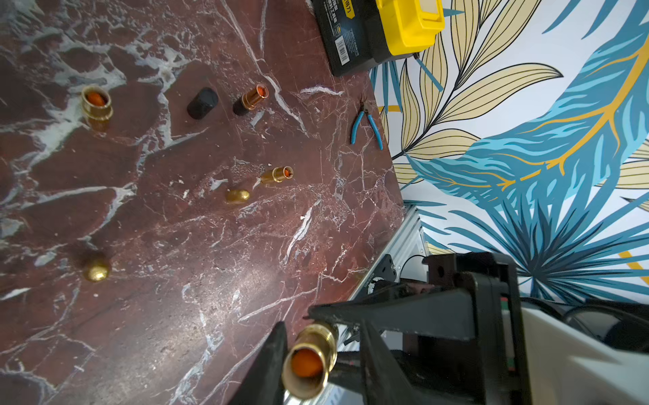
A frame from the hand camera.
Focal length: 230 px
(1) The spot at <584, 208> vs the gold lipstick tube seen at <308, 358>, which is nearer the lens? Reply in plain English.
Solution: It looks like the gold lipstick tube seen at <308, 358> is nearer.
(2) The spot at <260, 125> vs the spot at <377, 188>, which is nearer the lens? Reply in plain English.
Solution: It looks like the spot at <260, 125> is nearer.
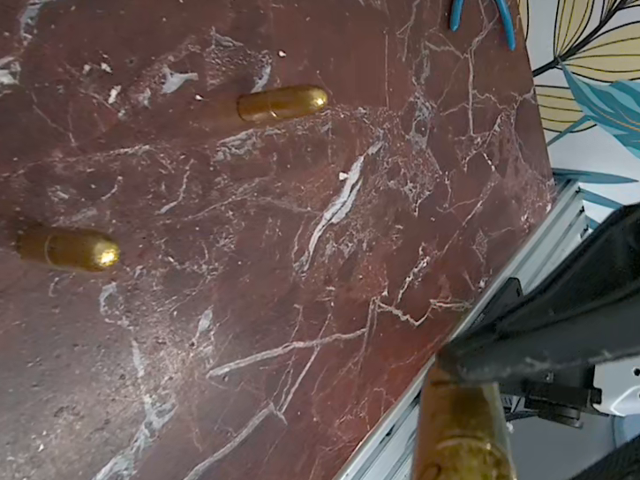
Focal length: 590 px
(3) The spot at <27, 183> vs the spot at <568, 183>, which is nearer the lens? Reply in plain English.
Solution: It looks like the spot at <27, 183> is nearer.
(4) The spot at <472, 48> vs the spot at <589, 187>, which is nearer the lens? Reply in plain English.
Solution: It looks like the spot at <472, 48> is nearer.
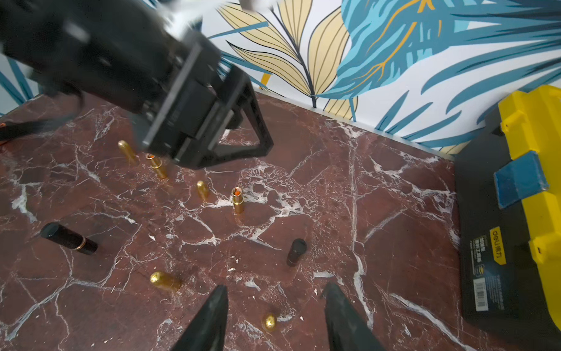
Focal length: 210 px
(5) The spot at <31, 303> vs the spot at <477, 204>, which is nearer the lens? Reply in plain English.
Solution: It looks like the spot at <31, 303> is nearer.
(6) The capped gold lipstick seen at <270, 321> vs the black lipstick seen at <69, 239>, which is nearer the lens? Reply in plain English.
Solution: It looks like the capped gold lipstick is nearer.
